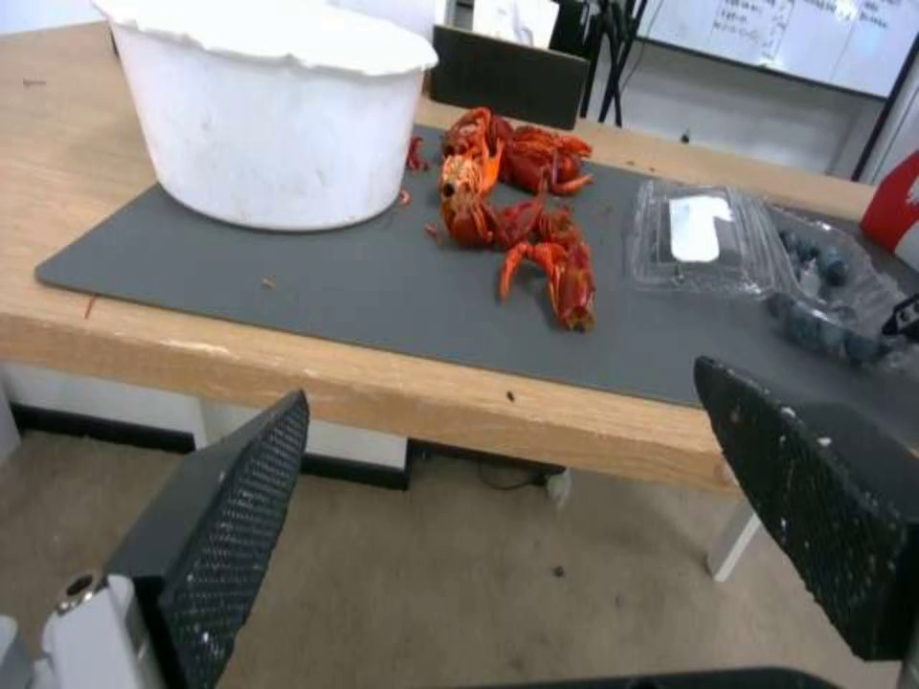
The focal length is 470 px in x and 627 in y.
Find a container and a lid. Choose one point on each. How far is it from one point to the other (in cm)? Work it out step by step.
Container: pixel (276, 103), depth ≈ 27.0 cm
Lid: pixel (307, 32), depth ≈ 43.4 cm
Difference in the image plane ≈ 12.1 cm
Depth difference = 43.4 - 27.0 = 16.4 cm
Distance = √(difference in the image plane² + depth difference²) = √(12.1² + 16.4²) = 20.4 cm
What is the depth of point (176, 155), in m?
0.30
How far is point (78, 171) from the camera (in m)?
0.34
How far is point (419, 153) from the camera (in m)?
0.48
